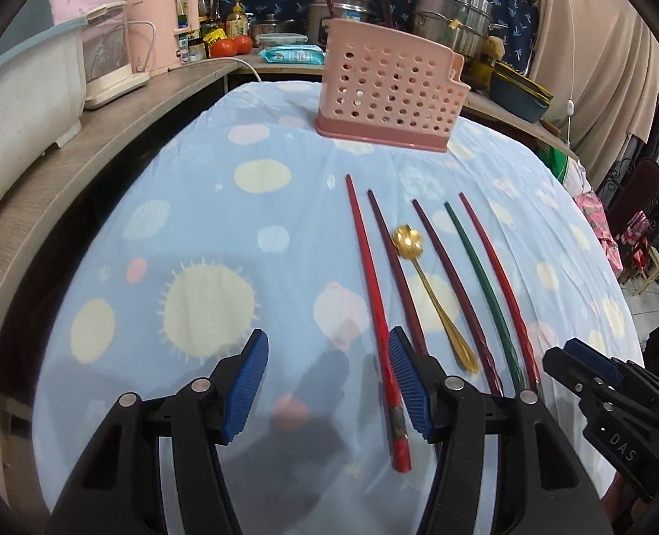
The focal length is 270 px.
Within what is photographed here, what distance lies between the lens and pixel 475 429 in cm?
5.4

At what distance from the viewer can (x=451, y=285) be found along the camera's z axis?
181mm

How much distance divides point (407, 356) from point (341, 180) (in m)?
0.182

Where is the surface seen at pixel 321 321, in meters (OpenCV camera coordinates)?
(-0.005, 0.032, 0.153)

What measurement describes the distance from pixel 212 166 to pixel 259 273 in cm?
13.8

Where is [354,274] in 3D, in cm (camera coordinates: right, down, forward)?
(1.7, 0.4, 17.6)

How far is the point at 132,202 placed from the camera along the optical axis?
192 millimetres

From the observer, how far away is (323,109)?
0.270 metres

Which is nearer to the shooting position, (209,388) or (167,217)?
(209,388)

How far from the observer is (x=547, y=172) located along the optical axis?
0.391 metres

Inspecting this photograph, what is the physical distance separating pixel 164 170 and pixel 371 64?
0.243 metres

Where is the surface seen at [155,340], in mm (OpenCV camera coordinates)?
(-102, 44, 128)

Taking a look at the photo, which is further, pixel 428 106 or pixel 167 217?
pixel 428 106

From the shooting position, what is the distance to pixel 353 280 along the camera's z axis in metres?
0.174

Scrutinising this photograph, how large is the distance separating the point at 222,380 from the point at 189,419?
22 millimetres

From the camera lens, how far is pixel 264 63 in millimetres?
507

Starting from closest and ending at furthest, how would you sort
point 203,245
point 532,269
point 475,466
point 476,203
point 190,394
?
1. point 475,466
2. point 190,394
3. point 203,245
4. point 532,269
5. point 476,203

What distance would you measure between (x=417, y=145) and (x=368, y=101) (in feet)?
0.295

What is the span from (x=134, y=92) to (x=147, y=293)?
1.467ft

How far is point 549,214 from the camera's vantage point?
0.277 metres

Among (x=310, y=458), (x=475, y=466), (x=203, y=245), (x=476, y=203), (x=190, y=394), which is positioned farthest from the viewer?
(x=476, y=203)

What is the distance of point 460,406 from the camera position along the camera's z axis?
0.064 m

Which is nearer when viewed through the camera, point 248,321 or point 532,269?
point 248,321
